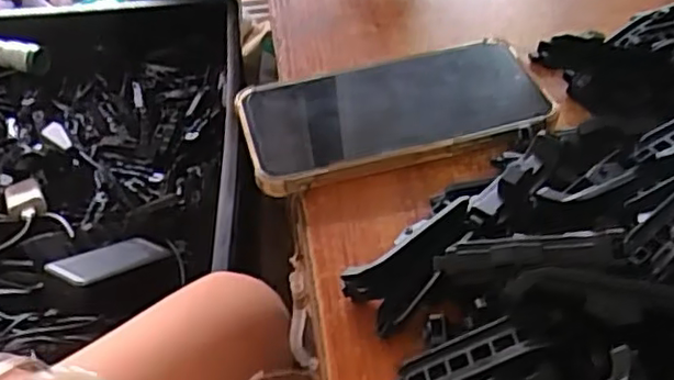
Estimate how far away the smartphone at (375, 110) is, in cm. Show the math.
Edge pixels: (249, 153), (536, 83)
Actual span across the view ≈ 16.6 cm
Span in the image = sqrt((536 - 249)^2 + (153 - 83)^2) = 295 px
Focal length ≈ 710 px
Distance from the camera = focal length * actual span / span in the image = 710 * 16.6 / 295 = 40.0 cm
